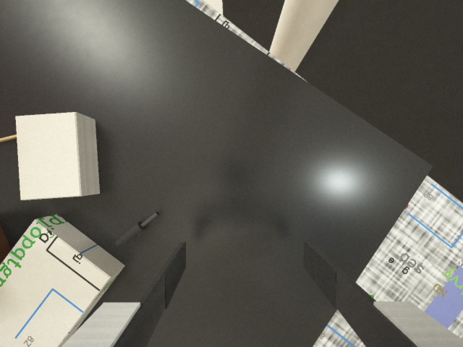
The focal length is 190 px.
Question: Estimate depth: the box at (x=57, y=155). Give it in inches. Number only.
Answer: 5.7

Question: in the cam frame, jaws up or down toward the box at (x=51, y=283)
Answer: down

Question: Please estimate how far the point at (x=383, y=293) lies ahead of the gripper tips along its pointing axis. Give it in inches. Number only.
Answer: 1.2

Question: is the box at (x=51, y=283) more right than the gripper fingers
Answer: no

Question: How far laterally do the gripper fingers have to travel to be aligned with the box at (x=57, y=155)? Give it in inches.
Answer: left by 5.8

Question: Need to align with the point at (x=33, y=344): what's my horizontal and vertical correction? Give it in inches.
Answer: left by 6.5, then down by 2.9

Question: Give me the depth of the point at (x=128, y=125). Give it in inches. Number only.
Answer: 6.6

Question: What is the two-direction offset between the gripper axis and the point at (x=383, y=293)? Give it in inches.
Answer: right by 5.1, then down by 1.9

